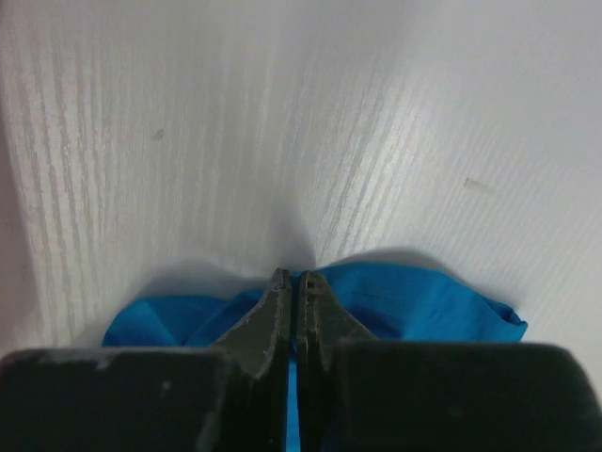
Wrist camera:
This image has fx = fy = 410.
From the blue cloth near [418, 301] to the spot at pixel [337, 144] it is 0.071 m.
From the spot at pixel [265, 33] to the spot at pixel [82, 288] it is 0.104 m.
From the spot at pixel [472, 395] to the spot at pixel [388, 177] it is 0.109 m.
